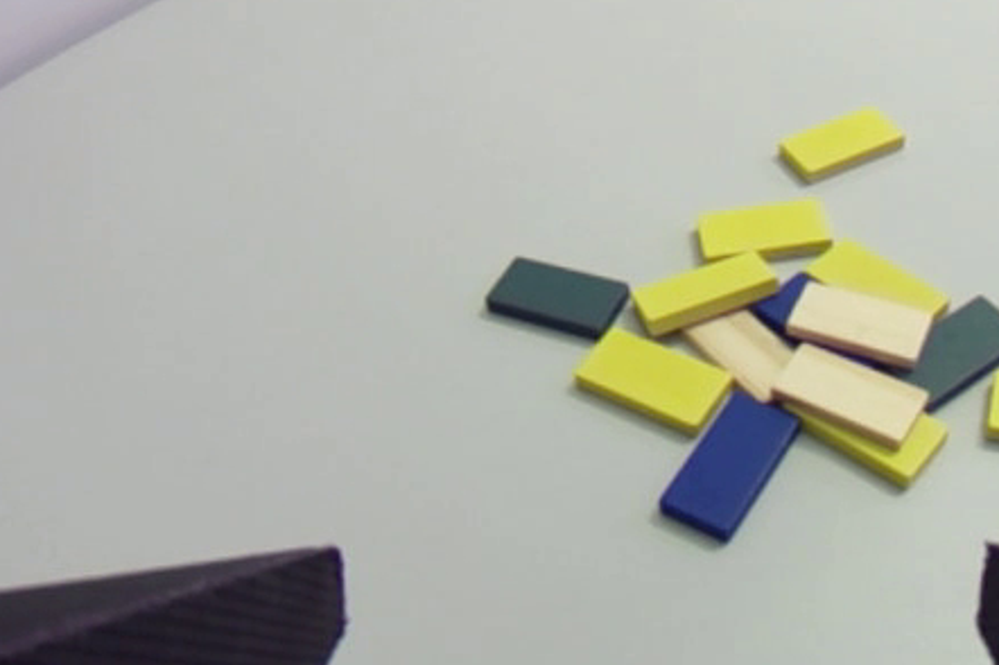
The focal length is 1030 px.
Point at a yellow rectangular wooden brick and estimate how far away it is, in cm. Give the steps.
Position in the image: (724, 283)
Edges: (638, 315), (771, 271)
Size in pixels = sqrt((771 - 638)**2 + (315 - 271)**2) = 140 px
True size ~ 4.3 cm
Distance from the camera = focal length * true size / size in pixels = 1030 * 4.3 / 140 = 31.6 cm
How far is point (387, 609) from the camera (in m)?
0.258
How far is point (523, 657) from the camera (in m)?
0.245
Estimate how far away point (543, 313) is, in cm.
32.1
